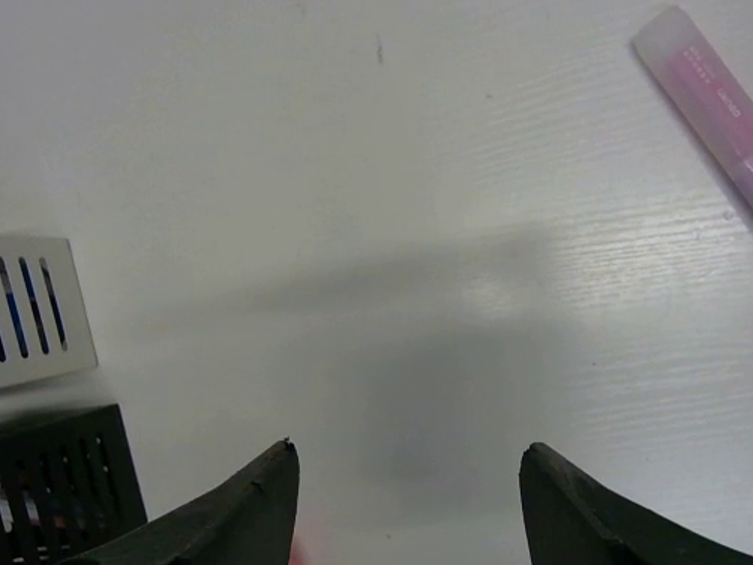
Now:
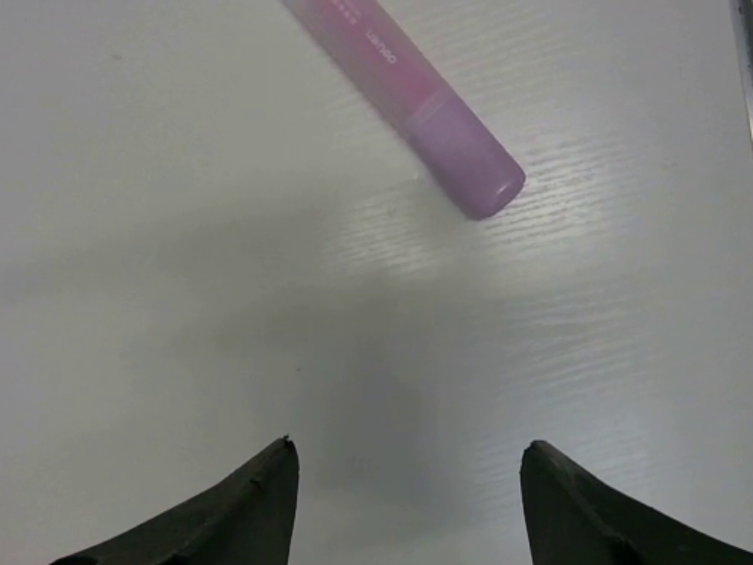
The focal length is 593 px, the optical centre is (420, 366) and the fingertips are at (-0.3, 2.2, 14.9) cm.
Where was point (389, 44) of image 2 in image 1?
[735, 101]
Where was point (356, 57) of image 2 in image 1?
[703, 110]
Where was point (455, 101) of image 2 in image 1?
out of view
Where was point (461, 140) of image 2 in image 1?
out of view
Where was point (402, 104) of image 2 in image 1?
[738, 150]
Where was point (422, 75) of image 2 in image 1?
out of view
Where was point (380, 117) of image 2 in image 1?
[706, 158]
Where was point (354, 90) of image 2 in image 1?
[686, 134]
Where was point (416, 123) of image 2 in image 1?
[747, 167]
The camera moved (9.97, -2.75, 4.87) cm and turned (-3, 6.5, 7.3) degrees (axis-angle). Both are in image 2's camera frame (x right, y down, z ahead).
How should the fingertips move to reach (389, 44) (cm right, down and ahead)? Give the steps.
Same point in image 1: (735, 101)
Lens distortion: small
With the camera's turn undone = (735, 101) rotated by (3, -6.5, -7.3) degrees = (624, 44)
Disparity in x = 624 - 389 = 235 px
Pixels from centre = 624 - 420 = 204 px
Depth = (focal length * move right - pixels from centre * move ahead) / disparity = (593 * 9.97 - 204 * 4.87) / 235 = (5912.21 - 993.48) / 235 = 4918.73 / 235 = 20.9 cm
Right of the camera ≈ -1.1 cm
Down from the camera ≈ -11.5 cm
Offset = (right, down, depth) - fingertips = (-1.1, -11.5, 20.9) - (-0.3, 2.2, 14.9) = (-0.8, -13.7, 6.0) cm
Between the fingers? no
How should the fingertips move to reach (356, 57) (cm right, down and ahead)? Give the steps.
Same point in image 1: (703, 110)
Lens distortion: small
With the camera's turn undone = (703, 110) rotated by (3, -6.5, -7.3) degrees = (595, 55)
Disparity in x = 595 - 356 = 239 px
Pixels from centre = 595 - 420 = 175 px
Depth = (focal length * move right - pixels from centre * move ahead) / disparity = (593 * 9.97 - 175 * 4.87) / 239 = (5912.21 - 852.25) / 239 = 5059.96 / 239 = 21.2 cm
Right of the camera ≈ -2.3 cm
Down from the camera ≈ -11.2 cm
Offset = (right, down, depth) - fingertips = (-2.3, -11.2, 21.2) - (-0.3, 2.2, 14.9) = (-2.0, -13.4, 6.3) cm
Between the fingers? no
